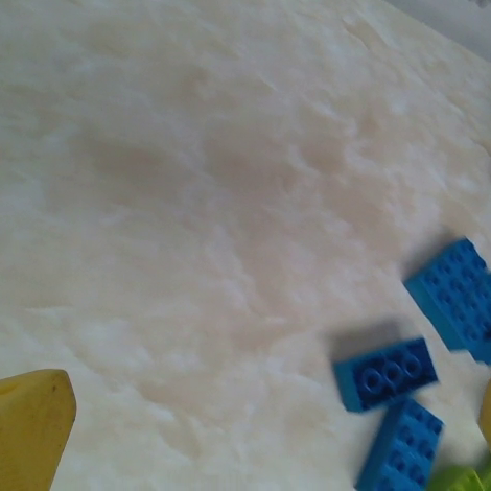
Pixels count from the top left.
### Do you know how wide the blue brick at <376, 378> is? Reply in plain English.
Approximately 32 millimeters.

### Looking at this photo, what's the depth of the square lime green brick at <457, 474>? Reply in plain English.
Close to 261 millimeters.

